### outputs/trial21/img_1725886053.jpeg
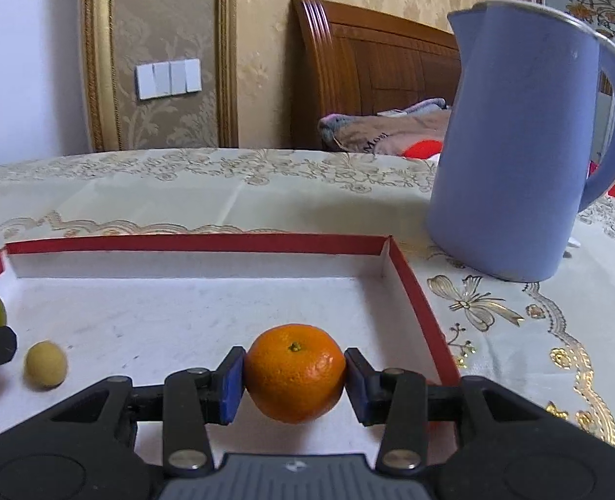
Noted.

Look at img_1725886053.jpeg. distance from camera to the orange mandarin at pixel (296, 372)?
4.5 inches.
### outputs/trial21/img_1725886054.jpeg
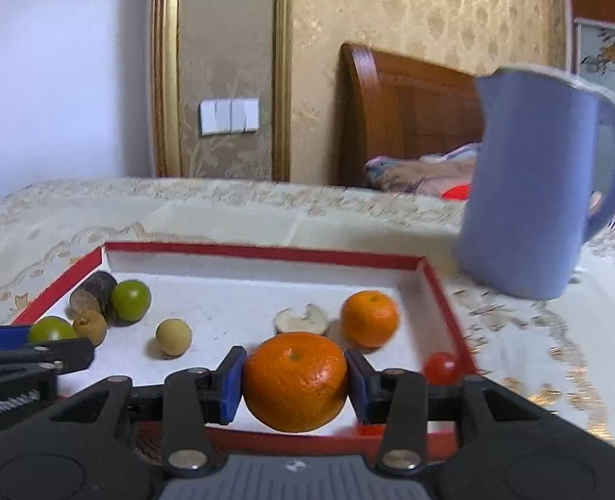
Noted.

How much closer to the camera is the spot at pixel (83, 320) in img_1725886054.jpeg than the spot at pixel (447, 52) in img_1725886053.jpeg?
48.3 inches.
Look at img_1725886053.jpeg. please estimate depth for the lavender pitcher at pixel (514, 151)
9.7 inches.
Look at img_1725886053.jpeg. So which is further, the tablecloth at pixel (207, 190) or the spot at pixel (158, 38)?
The spot at pixel (158, 38).
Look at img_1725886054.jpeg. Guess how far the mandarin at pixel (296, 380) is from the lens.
4.5 inches.
